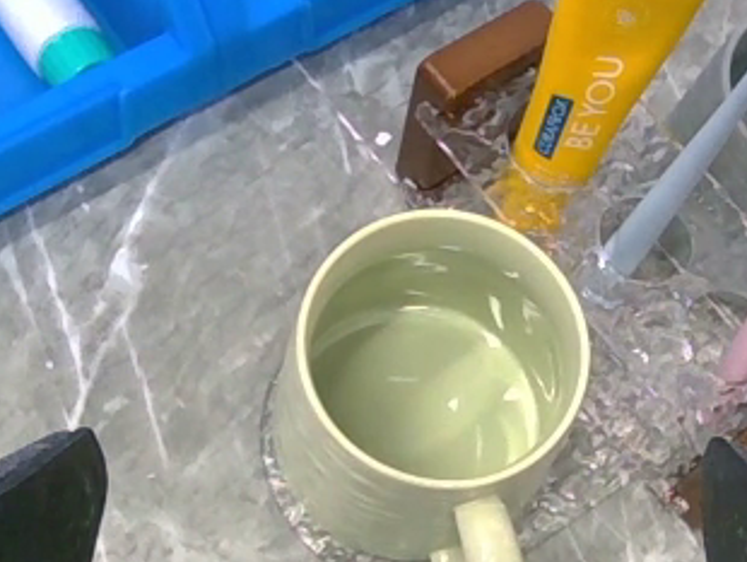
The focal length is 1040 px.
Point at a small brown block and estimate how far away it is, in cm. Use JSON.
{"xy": [497, 51], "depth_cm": 37.6}
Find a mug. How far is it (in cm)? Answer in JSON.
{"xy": [439, 348], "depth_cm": 40.0}
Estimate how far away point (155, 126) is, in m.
0.406
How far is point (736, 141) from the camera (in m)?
0.367
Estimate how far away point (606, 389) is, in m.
0.413
